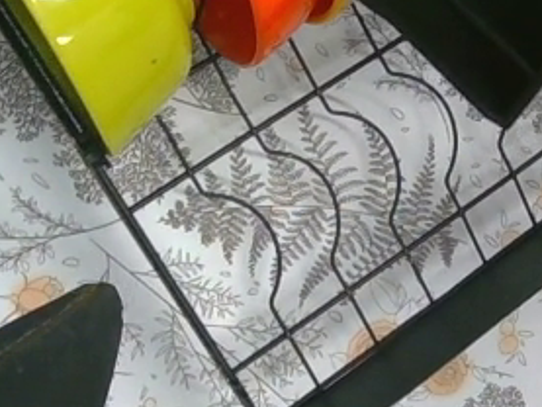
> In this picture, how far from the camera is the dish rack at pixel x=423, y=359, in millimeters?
346
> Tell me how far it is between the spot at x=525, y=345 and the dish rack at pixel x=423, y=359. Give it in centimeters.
11.5
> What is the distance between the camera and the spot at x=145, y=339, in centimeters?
37.1
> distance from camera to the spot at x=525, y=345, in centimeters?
43.1
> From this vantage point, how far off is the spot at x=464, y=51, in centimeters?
23.8
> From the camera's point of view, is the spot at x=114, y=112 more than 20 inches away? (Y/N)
N
